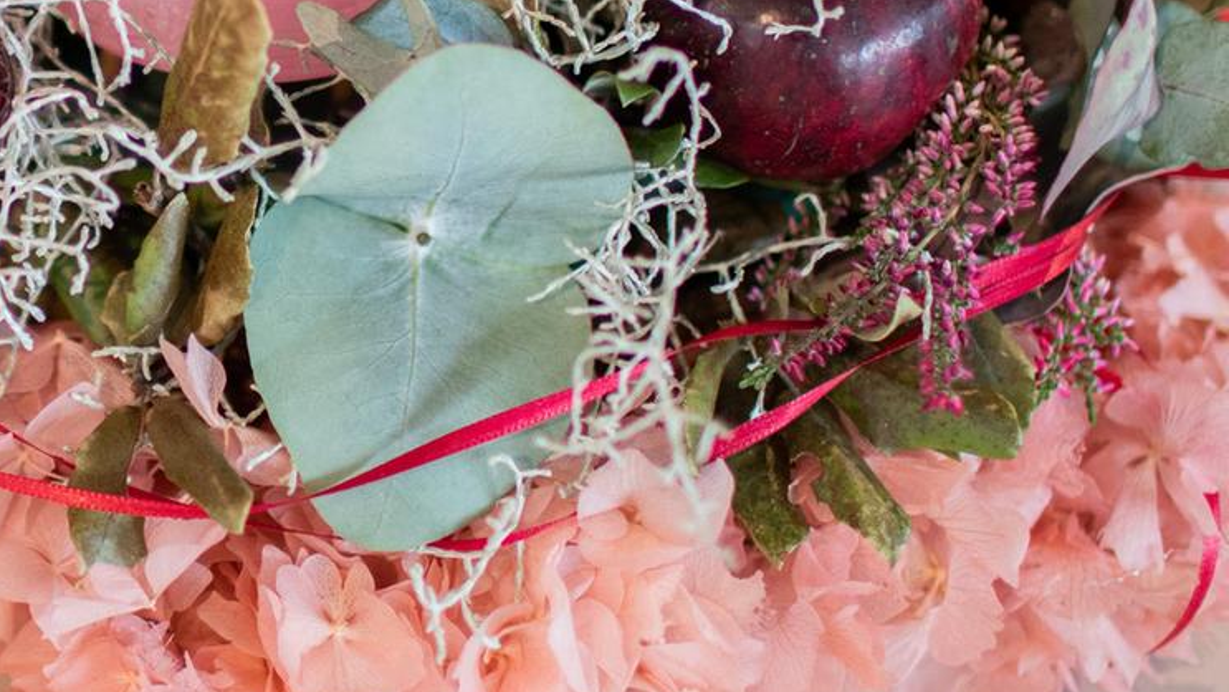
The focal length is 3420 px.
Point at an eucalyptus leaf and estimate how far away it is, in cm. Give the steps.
Position in the image: (430, 282)
Edges: (331, 522), (525, 53)
Size in pixels = sqrt((525 - 331)**2 + (522 - 53)**2) = 508 px
Real size ~ 8.0 cm
Distance from the camera = focal length * real size / size in pixels = 3420 * 8.0 / 508 = 53.9 cm
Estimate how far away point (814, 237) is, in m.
0.574
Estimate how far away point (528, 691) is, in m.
0.546
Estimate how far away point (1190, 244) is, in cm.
61.0
